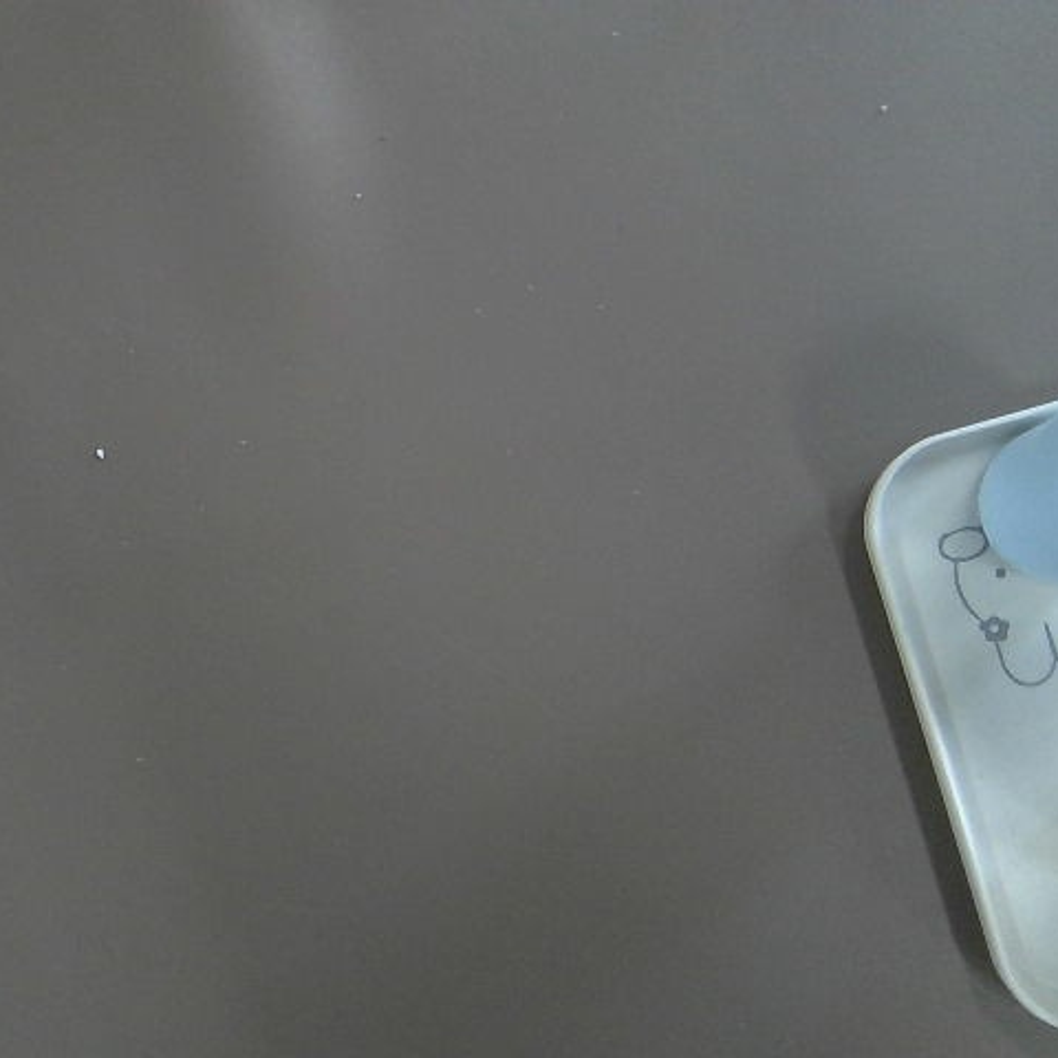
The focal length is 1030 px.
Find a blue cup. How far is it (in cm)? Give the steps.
Pixel: (1045, 486)
Opposite edges: (1042, 424), (1042, 578)
Apparent size = 578 − 424 = 154 px
True size ≈ 5.3 cm
Distance from the camera = focal length × true size ÷ apparent size = 1030 × 5.3 ÷ 154 = 35.4 cm
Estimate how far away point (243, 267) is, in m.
0.391
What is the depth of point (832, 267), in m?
0.388
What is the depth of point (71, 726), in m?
0.383
